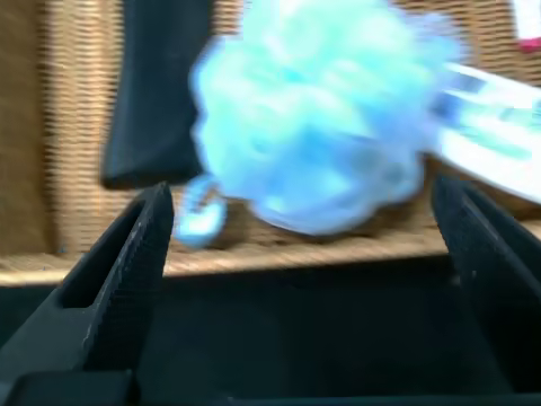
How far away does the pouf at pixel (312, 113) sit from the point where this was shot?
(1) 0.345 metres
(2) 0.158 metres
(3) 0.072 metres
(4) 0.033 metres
2

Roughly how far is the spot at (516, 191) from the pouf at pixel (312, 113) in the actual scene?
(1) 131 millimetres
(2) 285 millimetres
1

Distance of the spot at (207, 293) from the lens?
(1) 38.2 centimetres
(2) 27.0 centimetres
2

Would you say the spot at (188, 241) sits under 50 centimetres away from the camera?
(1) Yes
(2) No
1

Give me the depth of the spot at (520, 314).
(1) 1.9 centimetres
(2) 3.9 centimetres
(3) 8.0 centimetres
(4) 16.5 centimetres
3

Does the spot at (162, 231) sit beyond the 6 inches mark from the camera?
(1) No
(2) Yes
1

